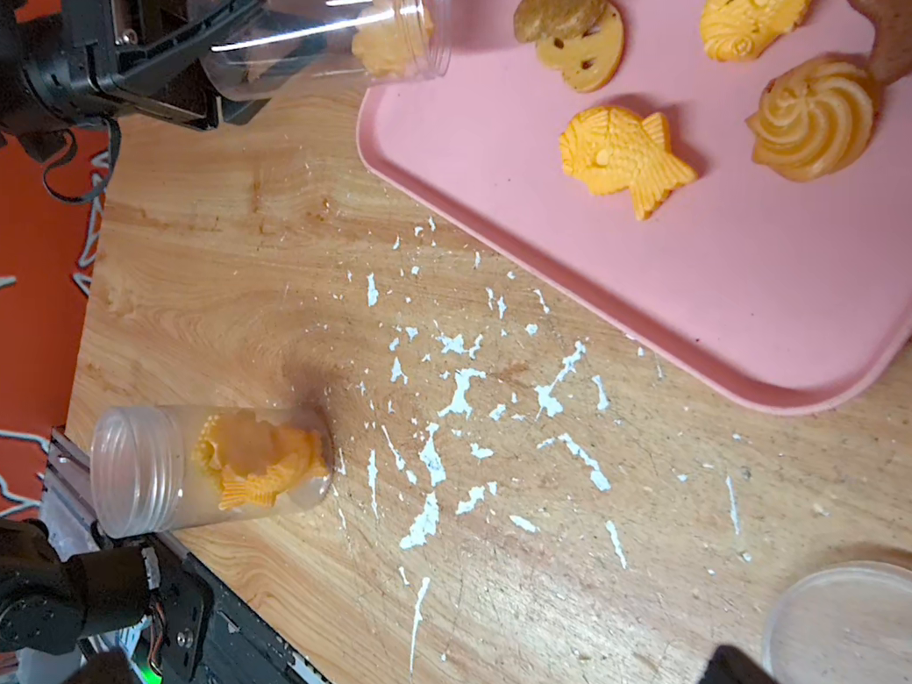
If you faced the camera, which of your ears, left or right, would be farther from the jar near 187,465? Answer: left
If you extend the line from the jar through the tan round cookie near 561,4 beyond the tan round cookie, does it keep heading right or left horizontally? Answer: right
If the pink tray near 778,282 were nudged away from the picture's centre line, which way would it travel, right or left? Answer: right
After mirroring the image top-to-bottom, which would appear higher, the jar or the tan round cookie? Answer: the jar
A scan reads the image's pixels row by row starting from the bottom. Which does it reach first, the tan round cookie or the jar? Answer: the jar
